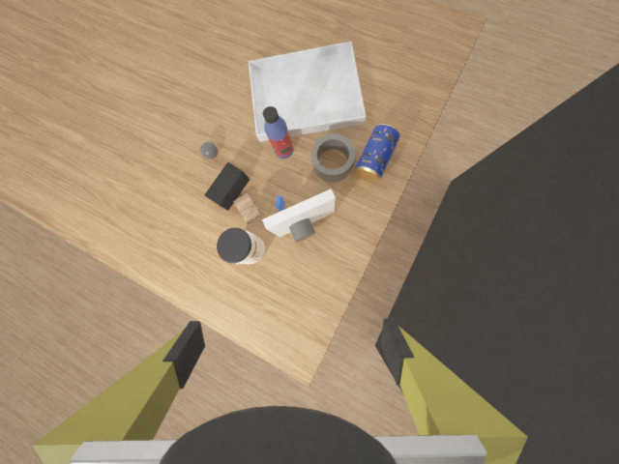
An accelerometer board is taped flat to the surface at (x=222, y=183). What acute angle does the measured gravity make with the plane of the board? 90 degrees
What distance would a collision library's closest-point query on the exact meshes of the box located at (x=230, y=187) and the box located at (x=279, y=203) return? 10.4 cm
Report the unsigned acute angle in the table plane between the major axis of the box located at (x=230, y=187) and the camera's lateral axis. 57 degrees
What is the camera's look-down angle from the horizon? 80 degrees
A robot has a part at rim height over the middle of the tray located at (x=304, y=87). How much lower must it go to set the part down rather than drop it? 2.7 cm
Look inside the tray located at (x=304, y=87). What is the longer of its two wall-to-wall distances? 27.3 cm
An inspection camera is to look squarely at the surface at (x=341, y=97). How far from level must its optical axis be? 90 degrees
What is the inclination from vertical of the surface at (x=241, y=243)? 90 degrees
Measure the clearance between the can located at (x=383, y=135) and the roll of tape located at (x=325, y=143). 0.8 cm
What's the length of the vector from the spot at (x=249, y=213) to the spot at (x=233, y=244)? 12.6 cm
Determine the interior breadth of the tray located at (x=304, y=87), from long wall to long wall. 21.5 cm
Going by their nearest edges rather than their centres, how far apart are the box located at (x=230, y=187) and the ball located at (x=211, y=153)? 6.1 cm
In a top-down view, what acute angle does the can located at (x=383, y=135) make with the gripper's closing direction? 64 degrees
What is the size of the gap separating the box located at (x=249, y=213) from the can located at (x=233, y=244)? 2.6 cm
